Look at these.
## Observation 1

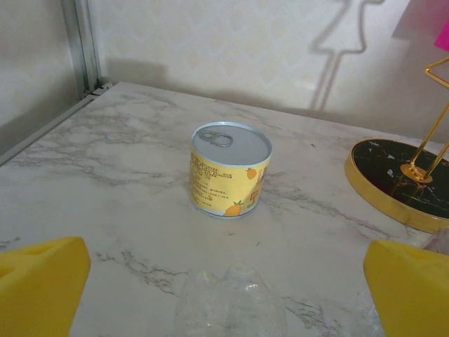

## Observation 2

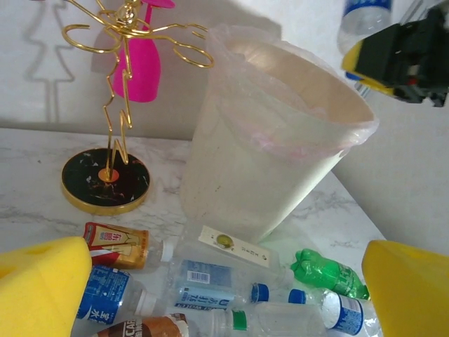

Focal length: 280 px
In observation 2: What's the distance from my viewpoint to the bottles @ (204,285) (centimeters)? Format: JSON {"answer_cm": 38.2}
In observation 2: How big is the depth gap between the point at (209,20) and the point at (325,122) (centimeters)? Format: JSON {"answer_cm": 21.1}
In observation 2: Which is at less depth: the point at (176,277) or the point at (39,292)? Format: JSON {"answer": "point at (39,292)"}
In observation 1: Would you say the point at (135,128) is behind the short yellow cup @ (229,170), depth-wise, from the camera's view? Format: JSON {"answer": true}
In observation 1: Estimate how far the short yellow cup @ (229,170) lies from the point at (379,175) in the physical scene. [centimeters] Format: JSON {"answer_cm": 19.5}
